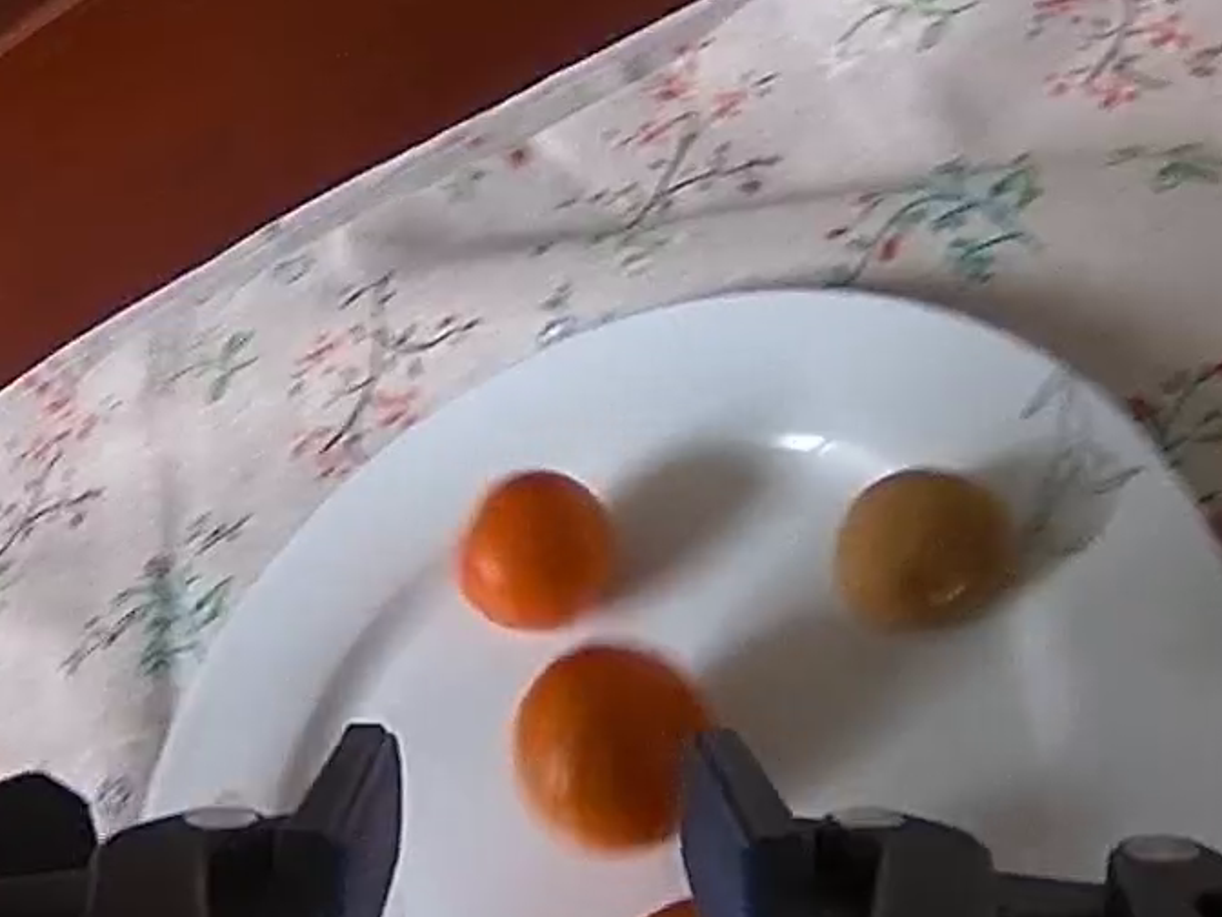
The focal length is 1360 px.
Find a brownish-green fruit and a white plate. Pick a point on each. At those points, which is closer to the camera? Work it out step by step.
Brownish-green fruit: at (924, 544), depth ≈ 20.7 cm
White plate: at (1126, 766), depth ≈ 18.3 cm
Compare the depths: 18.3 < 20.7
Closer: white plate
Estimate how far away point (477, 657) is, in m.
0.264
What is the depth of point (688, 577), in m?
0.252
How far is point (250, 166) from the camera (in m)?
0.372
